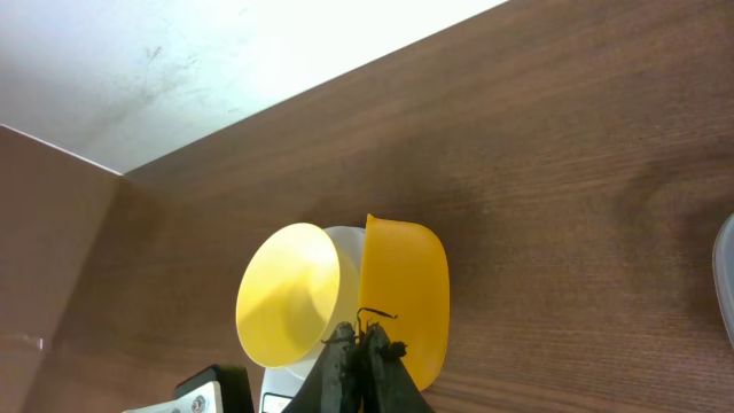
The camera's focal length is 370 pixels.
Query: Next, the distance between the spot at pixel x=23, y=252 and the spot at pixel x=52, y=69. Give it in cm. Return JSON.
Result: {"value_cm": 42}
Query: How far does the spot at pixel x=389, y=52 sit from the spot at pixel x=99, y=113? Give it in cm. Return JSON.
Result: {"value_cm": 58}
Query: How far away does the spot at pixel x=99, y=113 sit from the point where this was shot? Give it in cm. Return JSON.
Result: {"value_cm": 71}
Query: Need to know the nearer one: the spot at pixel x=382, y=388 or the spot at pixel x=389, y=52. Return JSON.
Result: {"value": "spot at pixel x=382, y=388"}
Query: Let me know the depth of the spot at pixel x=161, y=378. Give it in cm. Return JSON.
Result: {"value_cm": 51}
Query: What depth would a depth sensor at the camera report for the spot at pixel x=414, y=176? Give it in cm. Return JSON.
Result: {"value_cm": 39}
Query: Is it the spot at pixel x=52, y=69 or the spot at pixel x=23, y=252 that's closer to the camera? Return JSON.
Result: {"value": "spot at pixel x=52, y=69"}
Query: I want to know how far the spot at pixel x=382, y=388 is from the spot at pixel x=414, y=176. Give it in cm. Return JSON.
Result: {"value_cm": 34}
